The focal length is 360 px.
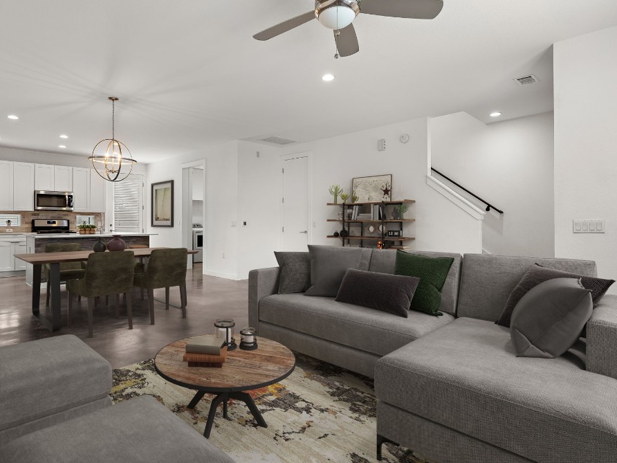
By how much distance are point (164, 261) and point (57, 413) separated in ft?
8.43

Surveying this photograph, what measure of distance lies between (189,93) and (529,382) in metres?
4.28

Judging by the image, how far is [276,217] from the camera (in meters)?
7.53

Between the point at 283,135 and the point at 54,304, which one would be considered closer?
the point at 54,304

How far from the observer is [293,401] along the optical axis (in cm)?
222

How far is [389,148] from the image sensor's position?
6075mm

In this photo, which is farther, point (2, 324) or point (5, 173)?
point (5, 173)

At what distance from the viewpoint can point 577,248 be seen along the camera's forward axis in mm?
3359

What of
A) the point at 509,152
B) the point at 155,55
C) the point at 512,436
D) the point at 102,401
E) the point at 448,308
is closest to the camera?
the point at 512,436

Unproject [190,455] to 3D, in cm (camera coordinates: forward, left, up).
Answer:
(100, 33, -62)

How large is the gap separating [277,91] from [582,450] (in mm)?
4133

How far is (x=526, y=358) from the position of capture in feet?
5.83

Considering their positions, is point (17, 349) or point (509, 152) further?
point (509, 152)

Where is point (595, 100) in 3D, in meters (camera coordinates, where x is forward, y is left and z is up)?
(3.26, -2.40, 1.11)

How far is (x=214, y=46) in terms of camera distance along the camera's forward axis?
3.17 metres

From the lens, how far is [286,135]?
664 centimetres

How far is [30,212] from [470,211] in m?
8.61

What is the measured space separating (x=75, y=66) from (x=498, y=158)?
6219 millimetres

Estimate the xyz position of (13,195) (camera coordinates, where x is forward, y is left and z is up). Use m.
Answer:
(7.01, 6.07, 0.74)

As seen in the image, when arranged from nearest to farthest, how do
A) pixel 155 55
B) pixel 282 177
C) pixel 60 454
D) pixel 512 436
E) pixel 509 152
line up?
pixel 60 454 < pixel 512 436 < pixel 155 55 < pixel 509 152 < pixel 282 177

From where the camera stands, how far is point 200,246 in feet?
31.6

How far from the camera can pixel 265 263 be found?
740 centimetres

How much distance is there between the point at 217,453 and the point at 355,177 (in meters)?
5.78
